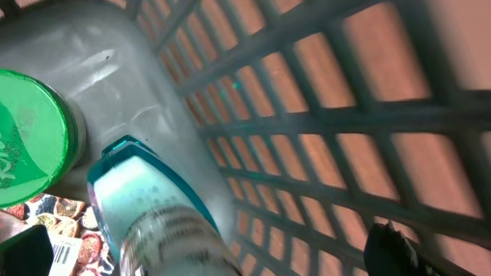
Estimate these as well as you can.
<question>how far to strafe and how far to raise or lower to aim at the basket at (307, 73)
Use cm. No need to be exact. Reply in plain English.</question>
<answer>In its own frame, the gripper should go toward the basket by 3 centimeters right and 4 centimeters up.</answer>
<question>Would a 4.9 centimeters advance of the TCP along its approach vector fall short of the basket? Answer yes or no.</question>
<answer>No.</answer>
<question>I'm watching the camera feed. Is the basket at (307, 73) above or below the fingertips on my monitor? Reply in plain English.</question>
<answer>The basket at (307, 73) appears above the fingertips in the picture.</answer>
